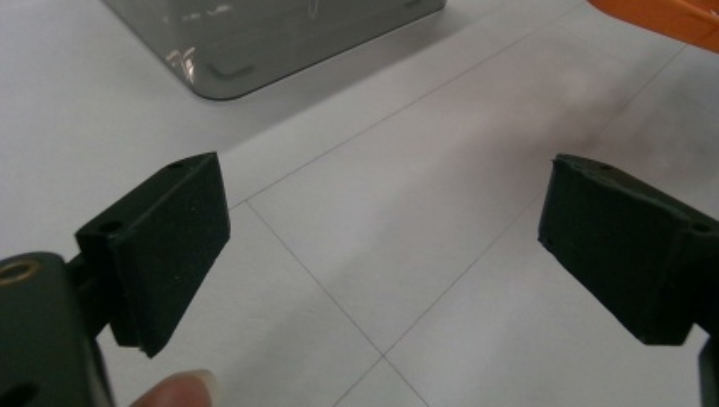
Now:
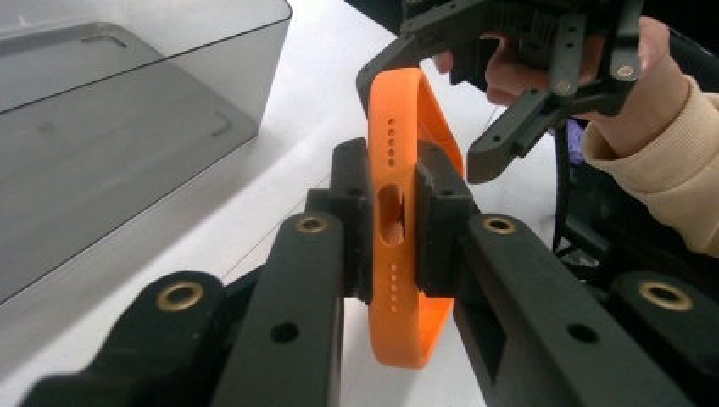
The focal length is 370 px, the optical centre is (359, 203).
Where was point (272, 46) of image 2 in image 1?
out of view
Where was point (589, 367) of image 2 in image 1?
on the gripper
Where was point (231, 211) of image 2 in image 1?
[420, 59]
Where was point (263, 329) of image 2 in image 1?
on the gripper
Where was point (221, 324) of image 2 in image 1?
on the gripper
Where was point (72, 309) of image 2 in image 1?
[303, 101]
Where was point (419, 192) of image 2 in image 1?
moved
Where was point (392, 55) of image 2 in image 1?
out of view
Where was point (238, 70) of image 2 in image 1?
out of view
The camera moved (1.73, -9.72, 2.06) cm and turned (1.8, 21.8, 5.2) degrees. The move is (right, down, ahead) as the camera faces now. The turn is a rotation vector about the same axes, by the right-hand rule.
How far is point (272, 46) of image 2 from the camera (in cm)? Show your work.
In image 1: out of view, so can't triangulate
Depth ~ 22.2 cm
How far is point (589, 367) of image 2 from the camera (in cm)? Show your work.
In image 1: it moves with the camera, so can't triangulate
Depth ~ 4.4 cm
